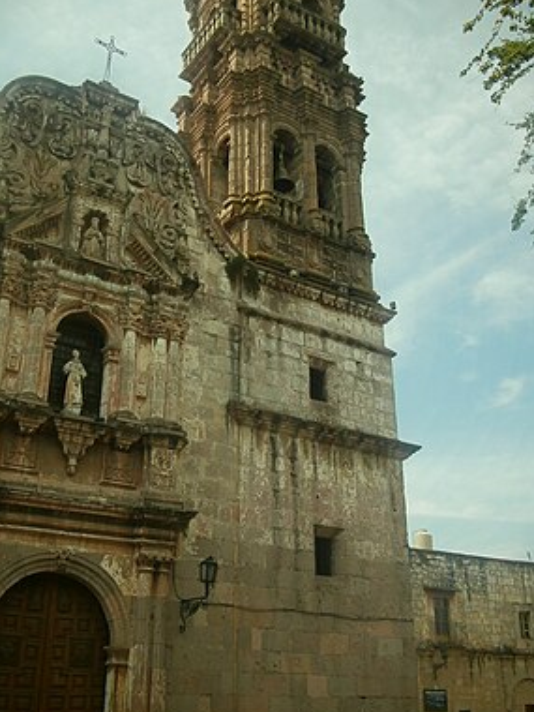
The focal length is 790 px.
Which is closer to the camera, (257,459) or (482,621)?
(257,459)

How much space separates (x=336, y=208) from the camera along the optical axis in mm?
19440

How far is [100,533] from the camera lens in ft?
41.4

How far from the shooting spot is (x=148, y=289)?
14.7 m

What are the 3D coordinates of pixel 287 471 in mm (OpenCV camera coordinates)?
(387, 2188, 15260)

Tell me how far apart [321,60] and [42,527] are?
14620mm

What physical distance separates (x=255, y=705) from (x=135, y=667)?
7.76 feet

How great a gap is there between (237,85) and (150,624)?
42.1 ft

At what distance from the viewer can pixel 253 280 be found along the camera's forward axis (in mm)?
16373

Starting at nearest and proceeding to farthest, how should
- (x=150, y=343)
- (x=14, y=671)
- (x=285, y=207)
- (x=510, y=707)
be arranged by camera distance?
(x=14, y=671), (x=150, y=343), (x=285, y=207), (x=510, y=707)

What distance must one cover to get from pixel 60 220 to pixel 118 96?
3287 millimetres

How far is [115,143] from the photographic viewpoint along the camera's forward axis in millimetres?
15443

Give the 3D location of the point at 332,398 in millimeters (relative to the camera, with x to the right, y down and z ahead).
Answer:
(1370, 870, 16698)

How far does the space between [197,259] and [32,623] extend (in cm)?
741

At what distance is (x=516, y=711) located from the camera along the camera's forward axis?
3306 centimetres

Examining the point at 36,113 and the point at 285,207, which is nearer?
the point at 36,113

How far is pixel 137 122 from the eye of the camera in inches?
624

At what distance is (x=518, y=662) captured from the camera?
33.8m

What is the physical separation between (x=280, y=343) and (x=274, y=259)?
201 cm

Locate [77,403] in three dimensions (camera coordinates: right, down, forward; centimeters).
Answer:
(-315, 79, 1310)

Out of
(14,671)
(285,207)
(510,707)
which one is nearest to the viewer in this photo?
(14,671)

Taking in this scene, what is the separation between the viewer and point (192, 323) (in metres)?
15.2

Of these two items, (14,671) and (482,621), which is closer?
(14,671)
